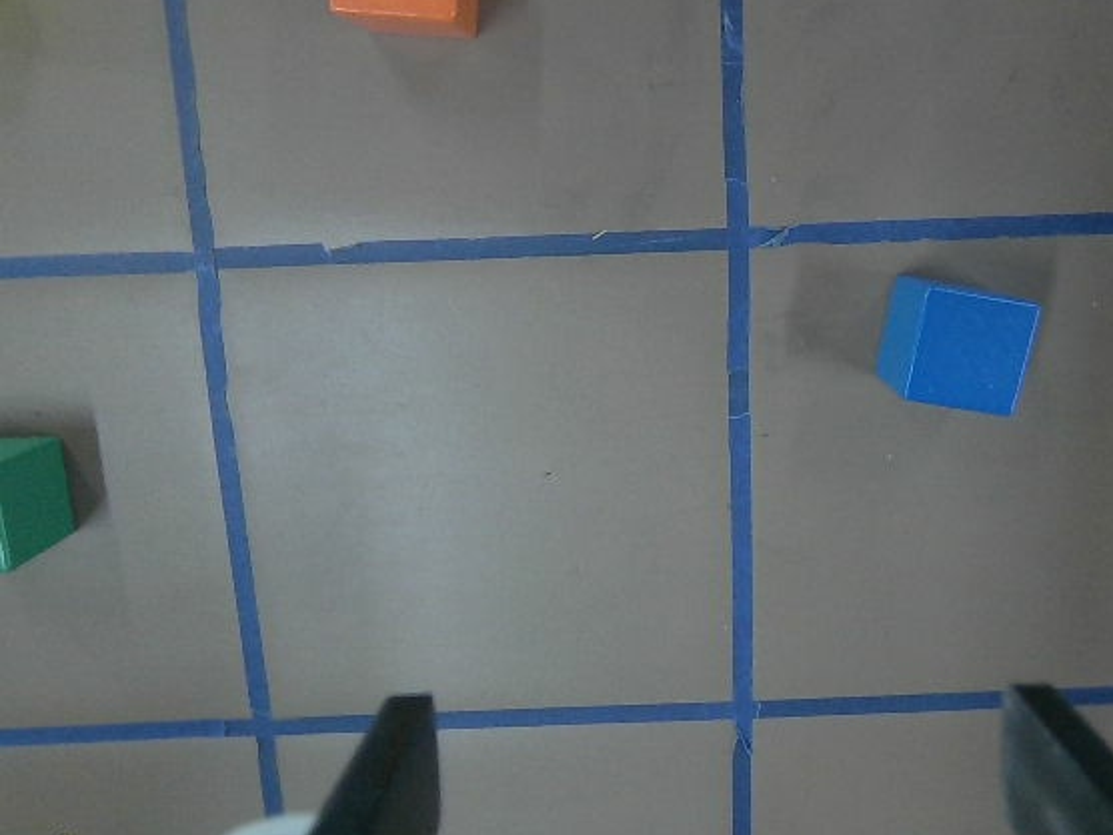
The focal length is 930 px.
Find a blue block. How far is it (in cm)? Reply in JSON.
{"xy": [953, 343], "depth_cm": 38.6}
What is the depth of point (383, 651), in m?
0.465
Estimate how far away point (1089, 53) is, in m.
0.413
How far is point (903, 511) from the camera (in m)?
0.454
